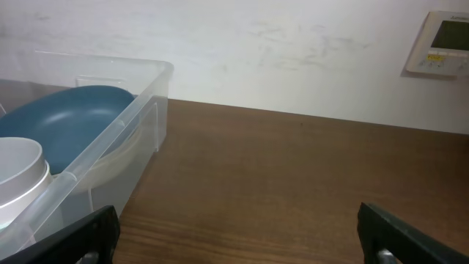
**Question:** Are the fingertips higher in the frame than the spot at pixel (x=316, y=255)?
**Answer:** Yes.

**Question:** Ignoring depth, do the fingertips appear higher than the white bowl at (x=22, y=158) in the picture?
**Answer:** No.

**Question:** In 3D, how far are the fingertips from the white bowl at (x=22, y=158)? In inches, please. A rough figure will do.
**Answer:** Approximately 8 inches.

